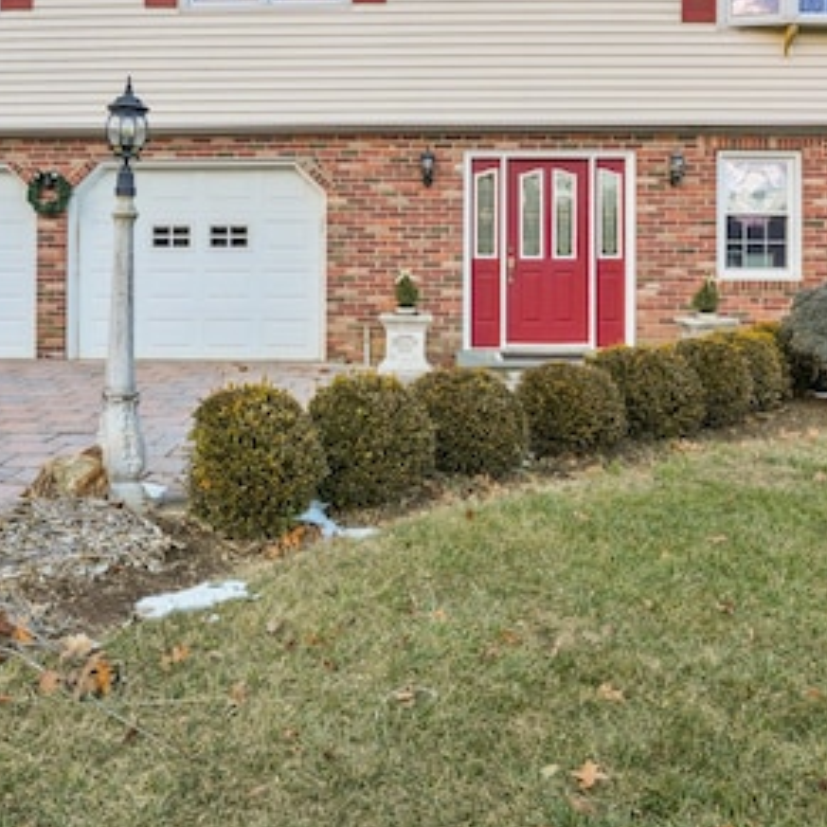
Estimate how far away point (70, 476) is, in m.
3.946
